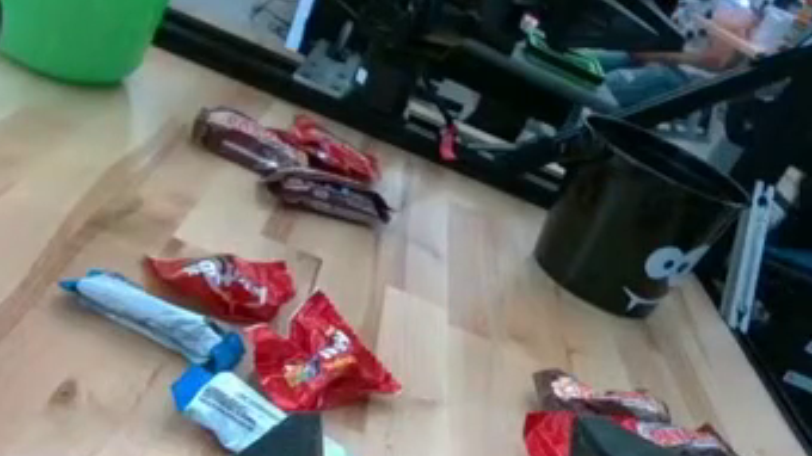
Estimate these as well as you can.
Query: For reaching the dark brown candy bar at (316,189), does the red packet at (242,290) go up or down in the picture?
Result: up
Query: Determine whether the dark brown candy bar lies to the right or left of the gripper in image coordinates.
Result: left
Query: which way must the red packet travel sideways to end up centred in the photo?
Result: right
